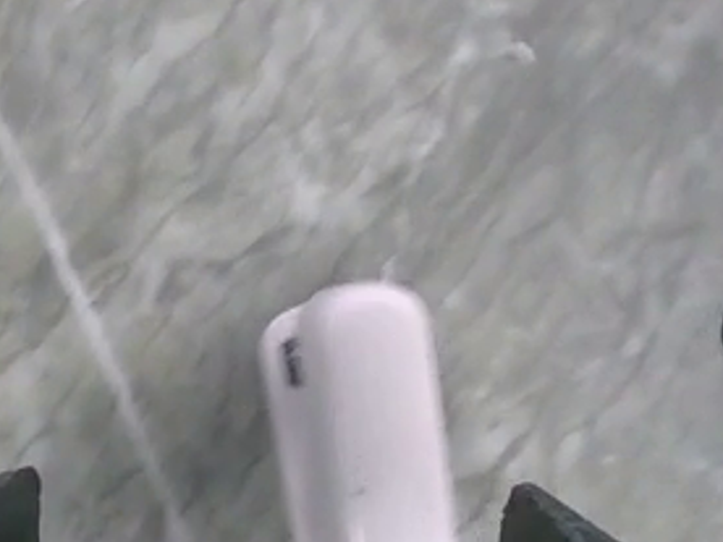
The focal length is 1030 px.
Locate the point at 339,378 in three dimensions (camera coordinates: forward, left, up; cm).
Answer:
(22.9, 0.5, -2.4)

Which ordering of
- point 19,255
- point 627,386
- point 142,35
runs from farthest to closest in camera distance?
point 627,386 > point 142,35 > point 19,255

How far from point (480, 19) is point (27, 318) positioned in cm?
16.4

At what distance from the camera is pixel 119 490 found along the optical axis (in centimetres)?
25.2

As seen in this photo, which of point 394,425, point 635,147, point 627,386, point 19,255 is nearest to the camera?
point 394,425

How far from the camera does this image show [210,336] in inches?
10.63

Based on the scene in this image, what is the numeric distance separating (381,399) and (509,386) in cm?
7.6

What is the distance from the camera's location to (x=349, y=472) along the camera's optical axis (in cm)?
22.7

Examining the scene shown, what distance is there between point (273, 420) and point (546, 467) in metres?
0.084

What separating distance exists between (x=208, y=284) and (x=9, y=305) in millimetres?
52

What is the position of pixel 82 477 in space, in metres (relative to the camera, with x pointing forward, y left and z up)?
(0.249, 0.070, -0.052)

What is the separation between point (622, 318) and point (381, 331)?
0.112 metres

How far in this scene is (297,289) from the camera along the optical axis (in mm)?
282

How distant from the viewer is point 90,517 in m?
0.248

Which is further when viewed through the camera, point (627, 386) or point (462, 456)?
point (627, 386)

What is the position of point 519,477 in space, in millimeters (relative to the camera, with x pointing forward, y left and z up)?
(291, -45, -59)

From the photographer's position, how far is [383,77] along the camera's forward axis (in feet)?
1.006

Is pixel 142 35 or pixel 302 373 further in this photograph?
pixel 142 35

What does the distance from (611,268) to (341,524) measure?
0.444 feet

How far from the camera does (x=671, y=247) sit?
32.8 centimetres

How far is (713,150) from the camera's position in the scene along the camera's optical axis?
0.343 m

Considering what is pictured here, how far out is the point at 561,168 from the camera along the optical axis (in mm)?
321

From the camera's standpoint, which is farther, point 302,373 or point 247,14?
point 247,14
